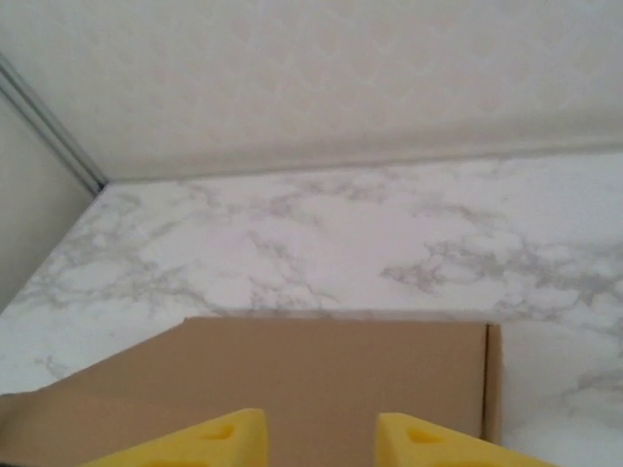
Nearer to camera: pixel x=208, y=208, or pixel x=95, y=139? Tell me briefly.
The closer one is pixel x=208, y=208.
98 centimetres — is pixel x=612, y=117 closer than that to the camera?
Yes
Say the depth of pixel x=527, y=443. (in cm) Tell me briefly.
Somewhere near 31.8 centimetres.
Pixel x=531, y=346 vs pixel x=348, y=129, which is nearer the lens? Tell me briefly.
Closer: pixel x=531, y=346
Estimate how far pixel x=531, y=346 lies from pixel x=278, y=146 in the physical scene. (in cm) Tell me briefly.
Around 43.5 centimetres, point to point.
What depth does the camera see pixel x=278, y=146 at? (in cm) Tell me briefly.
67.3 centimetres.
